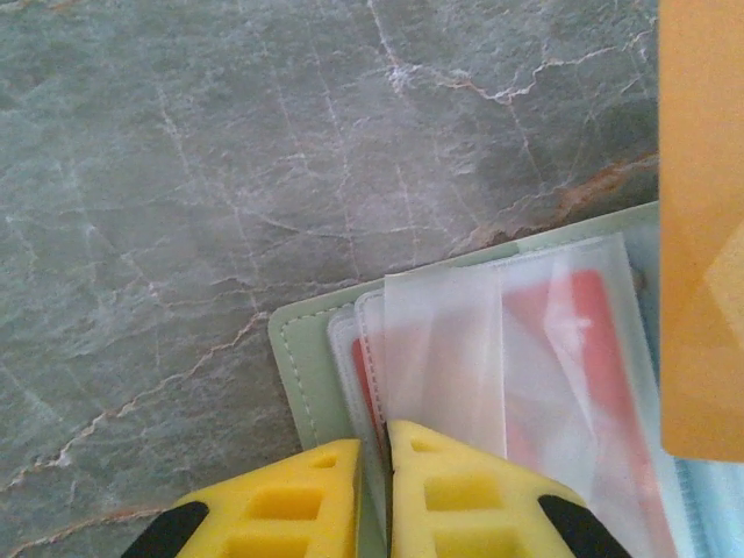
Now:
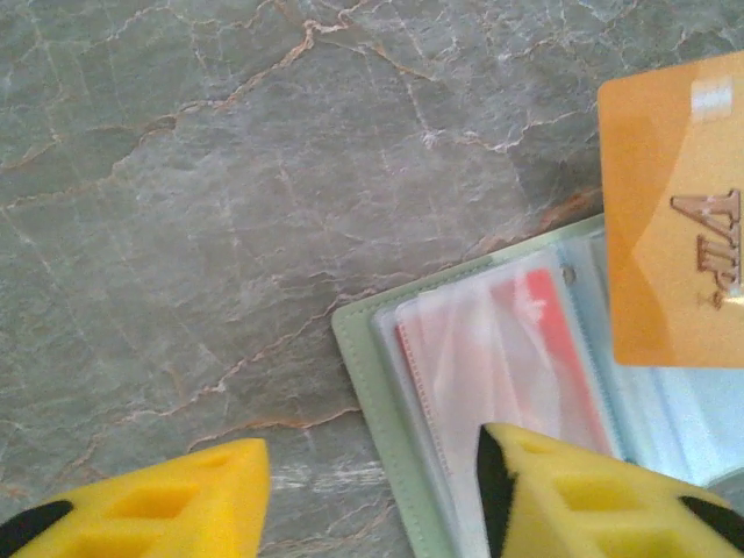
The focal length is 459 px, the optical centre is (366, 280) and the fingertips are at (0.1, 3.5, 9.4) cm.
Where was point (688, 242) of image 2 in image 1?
out of view
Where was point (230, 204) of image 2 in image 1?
[79, 168]
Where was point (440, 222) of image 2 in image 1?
[412, 204]
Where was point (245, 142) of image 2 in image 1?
[105, 68]
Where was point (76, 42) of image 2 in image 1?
out of view
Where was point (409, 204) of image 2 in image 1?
[367, 175]
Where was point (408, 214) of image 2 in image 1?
[365, 191]
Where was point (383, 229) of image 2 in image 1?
[326, 213]
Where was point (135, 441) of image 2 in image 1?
out of view
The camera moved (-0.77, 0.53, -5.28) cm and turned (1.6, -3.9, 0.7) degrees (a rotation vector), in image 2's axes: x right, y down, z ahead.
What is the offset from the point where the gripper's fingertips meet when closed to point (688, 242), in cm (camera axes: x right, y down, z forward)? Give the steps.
Match in image 1: out of view, so can't triangulate
Depth ≈ 12.7 cm
Right of the camera = (x − centre x) × depth ÷ focal length = (688 − 366) × 12.7 ÷ 459 = 8.9 cm
Down from the camera = (y − centre y) × depth ÷ focal length = (242 − 280) × 12.7 ÷ 459 = -1.1 cm
From the fingertips = (right, down, depth) − fingertips = (8.9, -1.1, 12.7) − (0.1, 3.5, 9.4) = (8.8, -4.6, 3.3) cm
Between the fingers? no
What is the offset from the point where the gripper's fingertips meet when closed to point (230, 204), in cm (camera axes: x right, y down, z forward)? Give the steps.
Match in image 1: (79, 168)
Lens distortion: small
Corrected for the turn = (79, 168) rotated by (-1.6, 3.9, -0.7) degrees = (121, 189)
Parallax in x = 121 − 230 = -109 px
Pixels from centre = 121 − 366 = -245 px
Depth = (focal length × move right − pixels from centre × move ahead) ÷ parallax = (459 × (-0.77) − (-245) × (-5.28)) ÷ (-109) = (-353.43 − 1293.6) ÷ (-109) = -1647.03 ÷ (-109) = 15.1 cm
Right of the camera = (x − centre x) × depth ÷ focal length = (230 − 366) × 15.1 ÷ 459 = -4.5 cm
Down from the camera = (y − centre y) × depth ÷ focal length = (204 − 280) × 15.1 ÷ 459 = -2.5 cm
From the fingertips = (right, down, depth) − fingertips = (-4.5, -2.5, 15.1) − (0.1, 3.5, 9.4) = (-4.6, -6.0, 5.7) cm
Between the fingers? no
